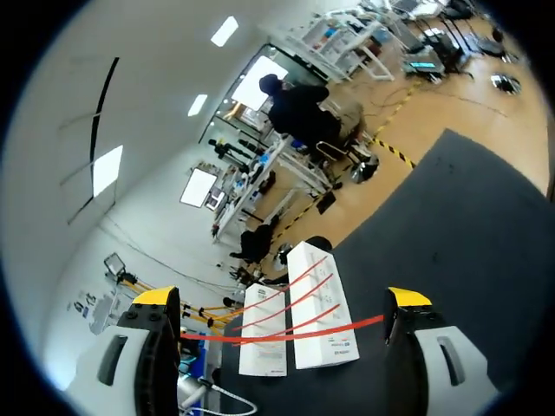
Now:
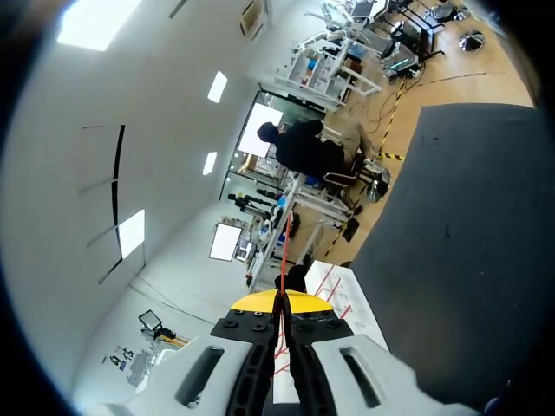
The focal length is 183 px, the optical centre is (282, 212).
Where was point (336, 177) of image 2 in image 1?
[327, 148]
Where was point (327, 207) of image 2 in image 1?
[307, 174]
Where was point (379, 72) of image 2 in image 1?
[398, 63]
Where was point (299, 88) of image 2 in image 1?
[308, 52]
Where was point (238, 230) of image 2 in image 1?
[213, 177]
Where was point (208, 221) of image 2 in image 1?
[184, 163]
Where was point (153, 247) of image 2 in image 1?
[126, 185]
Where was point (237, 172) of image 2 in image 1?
[222, 117]
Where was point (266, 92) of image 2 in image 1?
[273, 46]
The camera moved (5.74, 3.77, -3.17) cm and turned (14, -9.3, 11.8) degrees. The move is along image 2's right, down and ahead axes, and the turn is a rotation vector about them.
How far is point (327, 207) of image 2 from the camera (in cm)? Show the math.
Match in image 1: (307, 174)
Lens distortion: small
Without the rotation = (307, 174) rotated by (-14, 9.3, -11.8) degrees = (333, 211)
Parallax in x = 333 − 327 = 6 px, too small to triangulate
Depth by eye ≈ 205.0 cm
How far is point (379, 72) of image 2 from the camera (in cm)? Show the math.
Match in image 1: (398, 63)
Lens distortion: too large to triangulate
Depth by eye ≈ 206.2 cm
